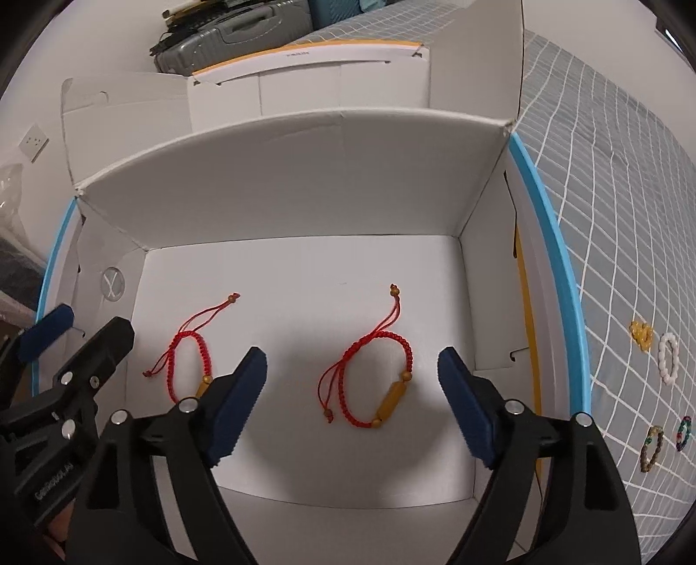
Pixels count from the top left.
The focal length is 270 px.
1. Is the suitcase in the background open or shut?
It is shut.
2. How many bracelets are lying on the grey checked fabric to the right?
Four bracelets
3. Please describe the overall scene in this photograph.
A black gripper with dark blue fingertips is positioned above a white cardboard box that holds red cord bracelets. To the right, more bracelets rest on grey fabric with a white grid pattern. A grey suitcase and a wall socket are visible in the background.
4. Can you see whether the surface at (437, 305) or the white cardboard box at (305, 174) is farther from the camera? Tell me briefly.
The surface at (437, 305) sits farther back.
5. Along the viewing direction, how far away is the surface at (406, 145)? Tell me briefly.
The depth is 13.2 centimetres.
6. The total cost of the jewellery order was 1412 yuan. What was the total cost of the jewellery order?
1412 yuan
